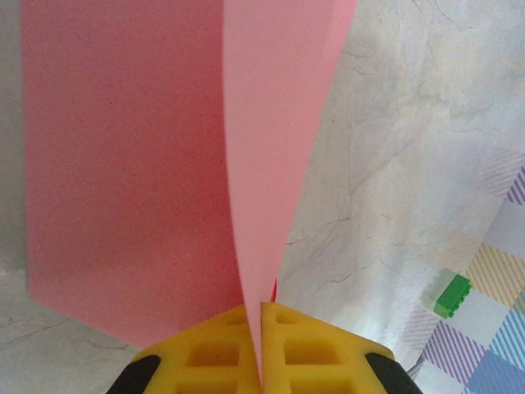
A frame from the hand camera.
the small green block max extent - 6.9 centimeters
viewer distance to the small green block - 47.4 centimeters
